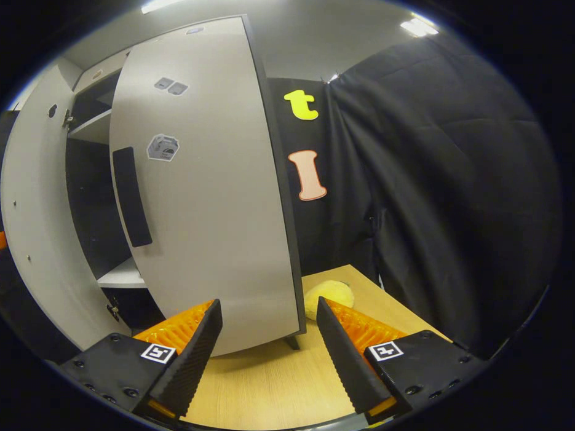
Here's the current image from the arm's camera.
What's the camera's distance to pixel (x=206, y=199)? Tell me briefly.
The camera is separated from pixel (x=206, y=199) by 23.7cm.

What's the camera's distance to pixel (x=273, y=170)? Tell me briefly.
The camera is separated from pixel (x=273, y=170) by 27.6cm.

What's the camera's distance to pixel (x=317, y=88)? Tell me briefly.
The camera is separated from pixel (x=317, y=88) by 107.4cm.

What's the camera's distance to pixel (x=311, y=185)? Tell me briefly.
The camera is separated from pixel (x=311, y=185) by 101.6cm.

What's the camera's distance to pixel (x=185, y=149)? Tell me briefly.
The camera is separated from pixel (x=185, y=149) by 21.4cm.

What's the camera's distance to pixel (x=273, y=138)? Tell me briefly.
The camera is separated from pixel (x=273, y=138) by 26.7cm.

